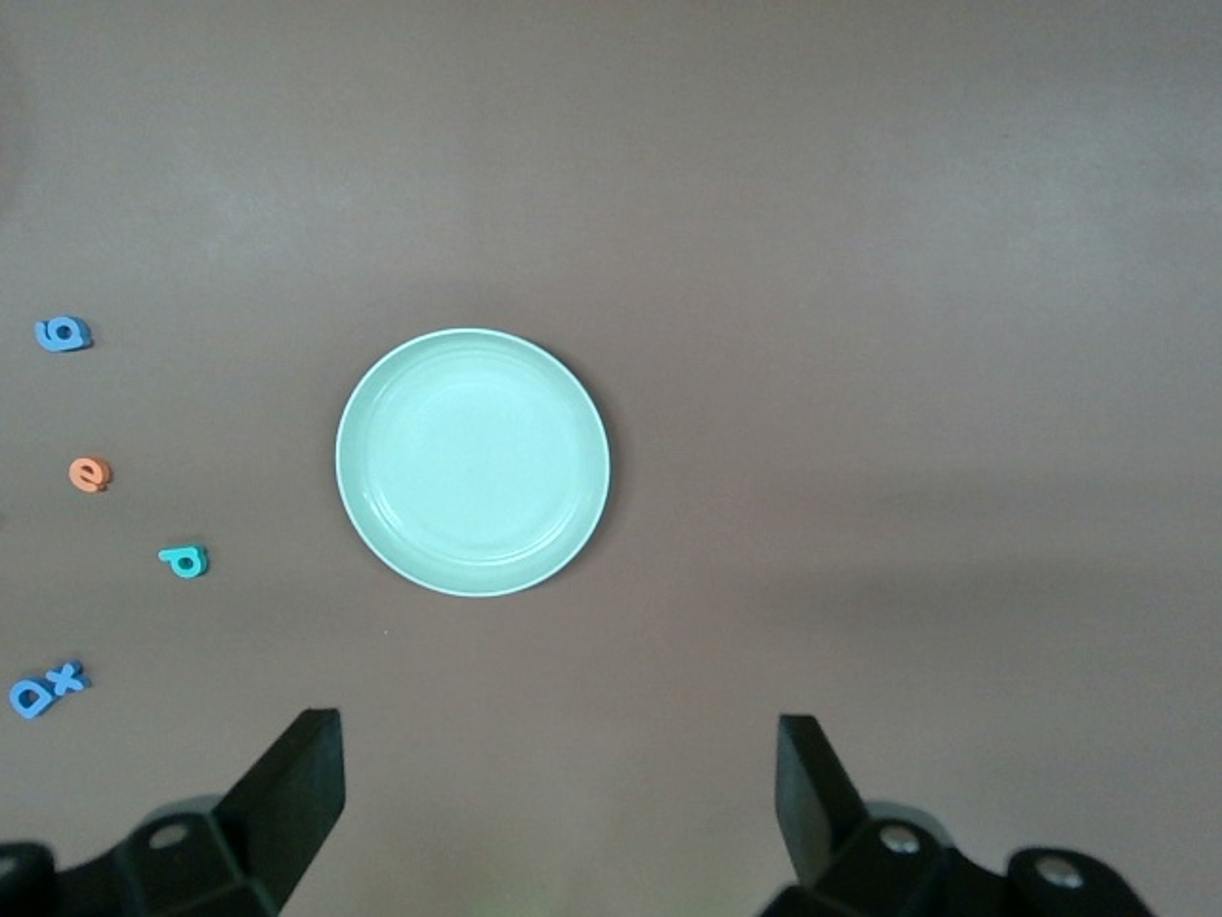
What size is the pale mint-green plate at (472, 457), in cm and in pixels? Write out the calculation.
Actual span ≈ 19.8 cm
Edges: (337, 462), (608, 462)
Apparent span = 608 - 337 = 271 px
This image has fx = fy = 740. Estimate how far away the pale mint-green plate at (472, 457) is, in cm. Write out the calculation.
Depth = focal length × actual span / apparent span = 740 × 19.8 / 271 = 54.1 cm
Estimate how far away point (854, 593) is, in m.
0.577
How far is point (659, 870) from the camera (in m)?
0.628
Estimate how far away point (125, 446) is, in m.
0.563
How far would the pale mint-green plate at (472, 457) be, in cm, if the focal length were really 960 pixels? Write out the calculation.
Depth = focal length × actual span / apparent span = 960 × 19.8 / 271 = 70.1 cm
